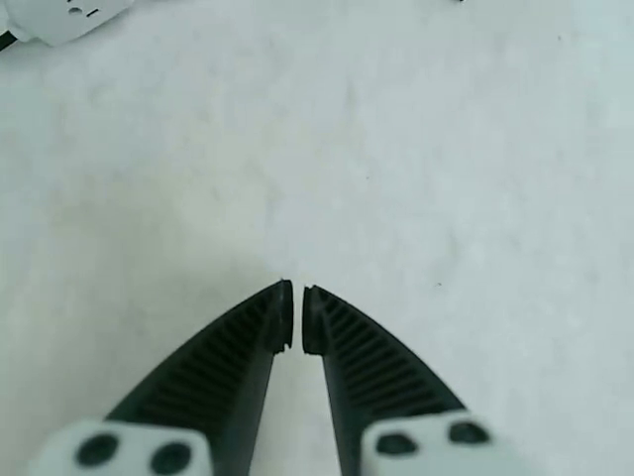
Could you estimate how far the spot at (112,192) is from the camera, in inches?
7.4 in
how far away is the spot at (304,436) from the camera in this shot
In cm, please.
14.8 cm
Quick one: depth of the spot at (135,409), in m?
0.084 m
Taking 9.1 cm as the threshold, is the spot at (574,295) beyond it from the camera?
yep
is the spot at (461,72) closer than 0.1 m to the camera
nope
